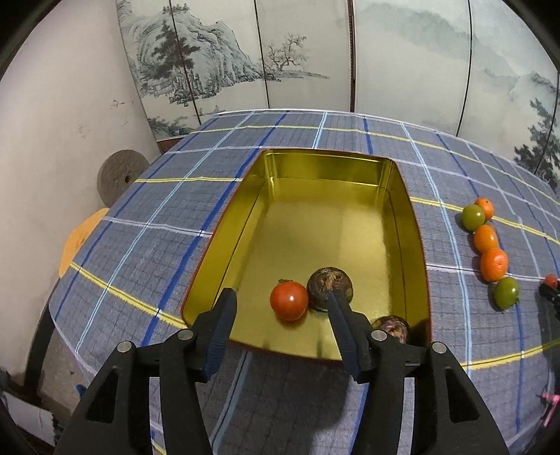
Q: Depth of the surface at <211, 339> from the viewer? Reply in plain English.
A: The distance from the camera to the surface at <211, 339> is 7.4 cm.
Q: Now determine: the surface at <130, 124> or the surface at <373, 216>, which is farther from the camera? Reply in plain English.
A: Comparing the surface at <130, 124> with the surface at <373, 216>, the object at greater depth is the surface at <130, 124>.
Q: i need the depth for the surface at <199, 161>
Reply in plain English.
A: The camera depth at the surface at <199, 161> is 37.7 cm.
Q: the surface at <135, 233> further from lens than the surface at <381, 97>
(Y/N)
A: N
